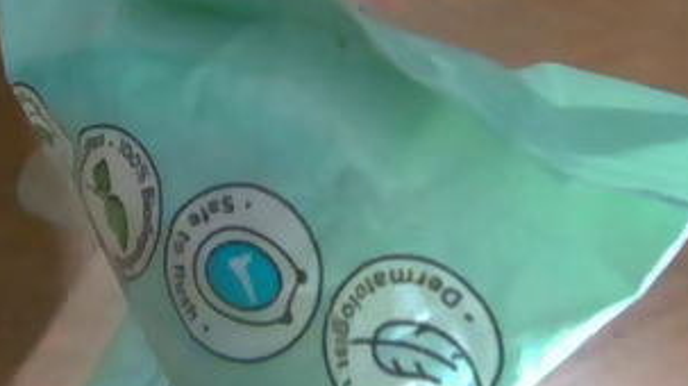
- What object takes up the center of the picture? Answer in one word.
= Package
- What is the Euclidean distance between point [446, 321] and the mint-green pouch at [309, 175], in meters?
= 0.019
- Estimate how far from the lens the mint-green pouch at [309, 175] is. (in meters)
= 0.073
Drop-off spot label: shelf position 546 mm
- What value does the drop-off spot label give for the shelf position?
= The label gives a shelf position of 546 mm.
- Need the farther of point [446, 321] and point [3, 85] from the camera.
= point [3, 85]
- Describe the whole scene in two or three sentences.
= A crinkled mint-green plastic package fills most of the view, with a brown surface visible around it. A row of round printed badges runs along its lower left side, including one with leaves, one with a blue center and one with a feather-like outline. The text on the badges appears tilted or upside down.
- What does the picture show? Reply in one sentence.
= It shows a close-up of a wrinkled, light green plastic package with circular printed badges, against a brownish background.
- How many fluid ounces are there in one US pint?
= 16 fluid ounces
